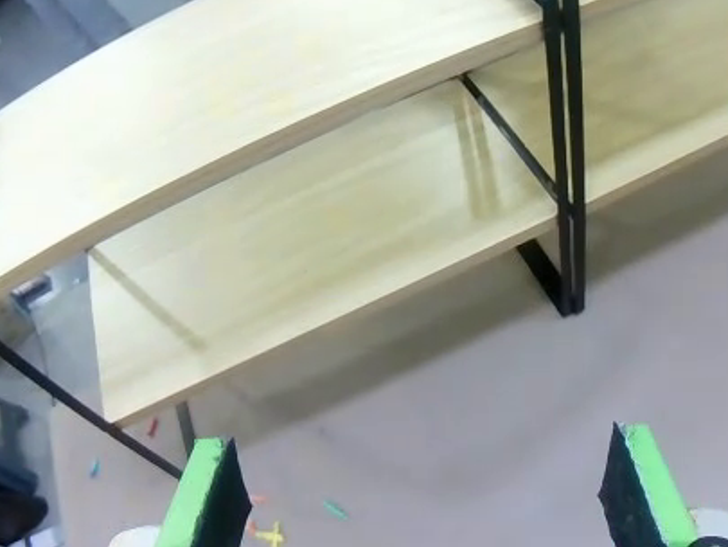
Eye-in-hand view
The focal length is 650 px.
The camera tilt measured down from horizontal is 53°.
